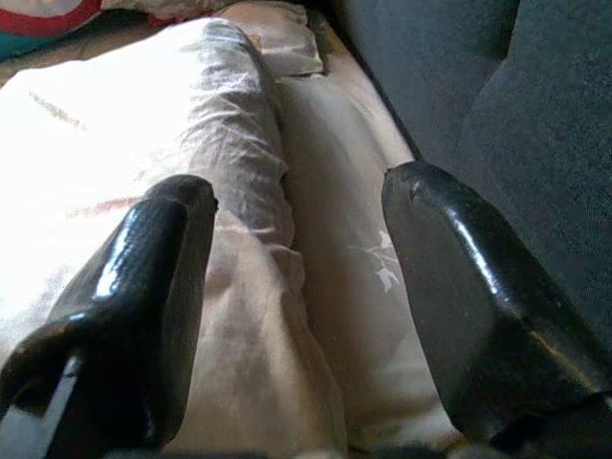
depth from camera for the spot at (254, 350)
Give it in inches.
8.5 inches
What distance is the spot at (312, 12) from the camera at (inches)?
34.6 inches
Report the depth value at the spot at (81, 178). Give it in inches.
13.9 inches
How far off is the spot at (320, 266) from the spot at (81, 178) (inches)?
8.9 inches
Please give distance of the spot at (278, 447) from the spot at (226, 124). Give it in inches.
10.9 inches
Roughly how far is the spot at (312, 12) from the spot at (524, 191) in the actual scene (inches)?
29.6 inches
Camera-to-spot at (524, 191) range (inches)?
10.7 inches
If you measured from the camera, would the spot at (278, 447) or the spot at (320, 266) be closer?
the spot at (278, 447)
